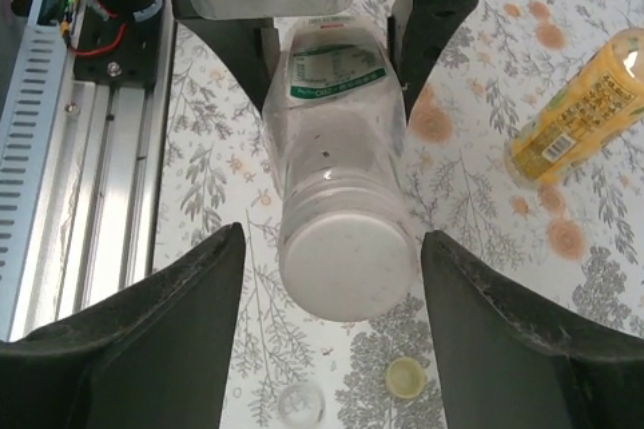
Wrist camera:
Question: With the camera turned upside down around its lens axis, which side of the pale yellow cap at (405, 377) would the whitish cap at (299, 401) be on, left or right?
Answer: right

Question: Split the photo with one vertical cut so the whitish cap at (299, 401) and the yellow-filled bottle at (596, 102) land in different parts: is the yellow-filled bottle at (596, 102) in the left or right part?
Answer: right

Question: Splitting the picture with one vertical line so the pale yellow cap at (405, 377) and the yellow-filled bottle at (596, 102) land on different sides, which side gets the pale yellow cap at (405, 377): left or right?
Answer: left

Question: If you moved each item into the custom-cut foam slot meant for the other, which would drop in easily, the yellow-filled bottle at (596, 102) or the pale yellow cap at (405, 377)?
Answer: the pale yellow cap

